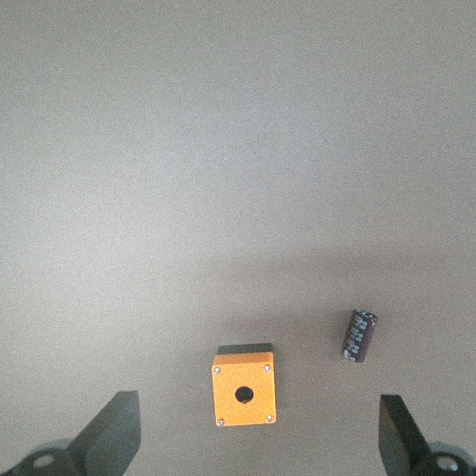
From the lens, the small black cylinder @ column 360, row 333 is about 51.4cm away.
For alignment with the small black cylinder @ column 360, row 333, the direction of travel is right.
